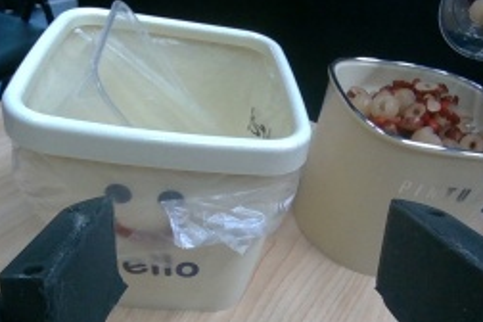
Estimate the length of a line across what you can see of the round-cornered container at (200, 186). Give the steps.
True size: about 14.2 cm
Edge pixels: (15, 143), (296, 183)
Size in the image = sqrt((296 - 15)^2 + (183 - 143)^2) = 284 px
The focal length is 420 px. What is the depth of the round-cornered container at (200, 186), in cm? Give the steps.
Distance = focal length * true size / size in the image = 420 * 14.2 / 284 = 21.0 cm
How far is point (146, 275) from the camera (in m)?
0.263
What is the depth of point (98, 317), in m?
0.090
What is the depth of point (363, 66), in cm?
35.6
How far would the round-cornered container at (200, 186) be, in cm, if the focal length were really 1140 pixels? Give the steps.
Distance = focal length * true size / size in the image = 1140 * 14.2 / 284 = 57.0 cm
